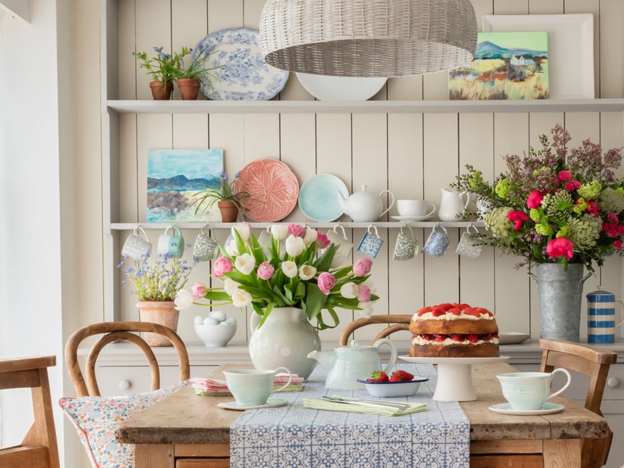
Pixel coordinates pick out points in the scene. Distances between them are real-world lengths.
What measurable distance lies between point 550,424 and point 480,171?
6.39 ft

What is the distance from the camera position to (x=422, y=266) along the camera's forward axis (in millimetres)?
3311

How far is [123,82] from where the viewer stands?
132 inches

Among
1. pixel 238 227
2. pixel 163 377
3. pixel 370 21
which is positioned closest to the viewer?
pixel 370 21

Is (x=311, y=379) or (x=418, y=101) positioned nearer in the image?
(x=311, y=379)

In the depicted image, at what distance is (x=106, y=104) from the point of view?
3.14 metres

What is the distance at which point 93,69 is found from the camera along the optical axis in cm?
330

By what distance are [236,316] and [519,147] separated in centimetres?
140

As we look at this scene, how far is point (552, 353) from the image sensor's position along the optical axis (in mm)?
2200

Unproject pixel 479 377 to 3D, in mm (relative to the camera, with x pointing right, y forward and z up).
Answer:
(433, 2022, -371)

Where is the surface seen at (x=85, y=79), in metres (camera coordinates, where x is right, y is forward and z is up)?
(-0.96, 3.30, 0.65)

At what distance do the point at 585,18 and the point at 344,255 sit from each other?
1.87 meters

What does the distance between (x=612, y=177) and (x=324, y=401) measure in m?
1.92

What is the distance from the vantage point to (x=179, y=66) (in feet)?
10.6

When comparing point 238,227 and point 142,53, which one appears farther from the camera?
point 142,53

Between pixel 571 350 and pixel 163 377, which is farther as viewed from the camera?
pixel 163 377

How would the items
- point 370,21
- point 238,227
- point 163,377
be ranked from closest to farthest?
point 370,21, point 238,227, point 163,377

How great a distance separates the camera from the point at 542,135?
3.22 meters

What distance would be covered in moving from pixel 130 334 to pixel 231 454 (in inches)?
41.6

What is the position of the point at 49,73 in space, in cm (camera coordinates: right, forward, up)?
(-103, 309, 63)

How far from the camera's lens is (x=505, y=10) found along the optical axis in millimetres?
3319

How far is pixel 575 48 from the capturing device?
3.28 metres

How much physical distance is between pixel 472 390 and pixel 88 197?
2.13 m
